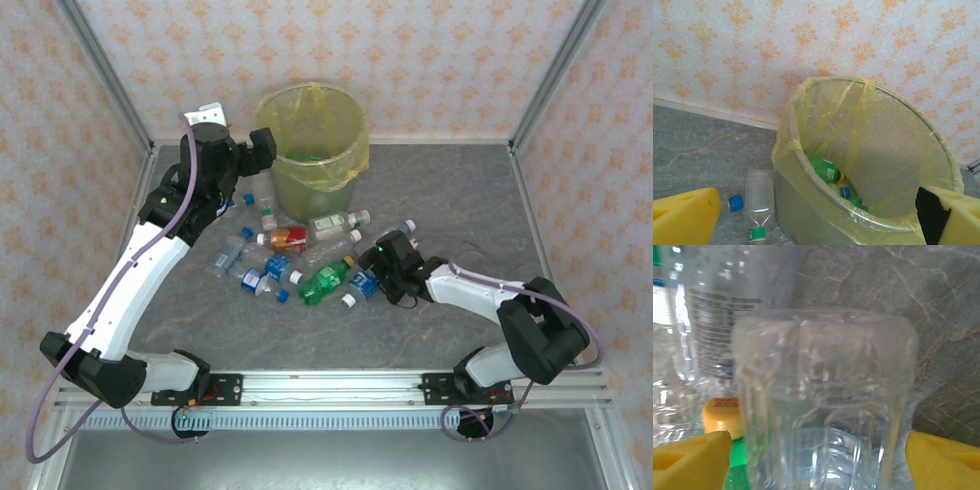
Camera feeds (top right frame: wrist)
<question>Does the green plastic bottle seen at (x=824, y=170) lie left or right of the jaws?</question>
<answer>Easy: right.</answer>
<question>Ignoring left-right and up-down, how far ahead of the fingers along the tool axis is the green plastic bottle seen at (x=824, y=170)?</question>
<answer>Close to 31.8 centimetres.</answer>
